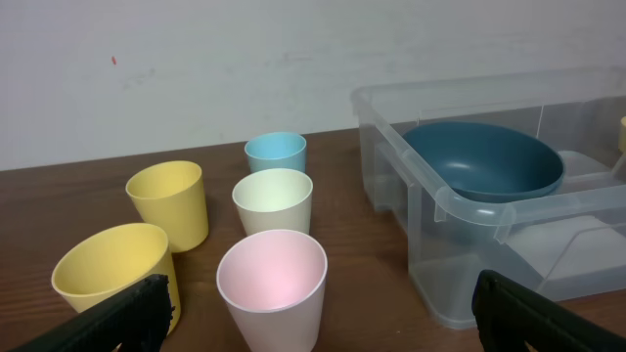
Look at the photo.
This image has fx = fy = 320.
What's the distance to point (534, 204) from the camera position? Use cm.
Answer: 18.5 cm
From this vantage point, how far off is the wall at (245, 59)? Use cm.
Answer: 52.7 cm
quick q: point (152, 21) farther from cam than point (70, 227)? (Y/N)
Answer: Y
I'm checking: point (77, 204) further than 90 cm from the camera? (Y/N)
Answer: N
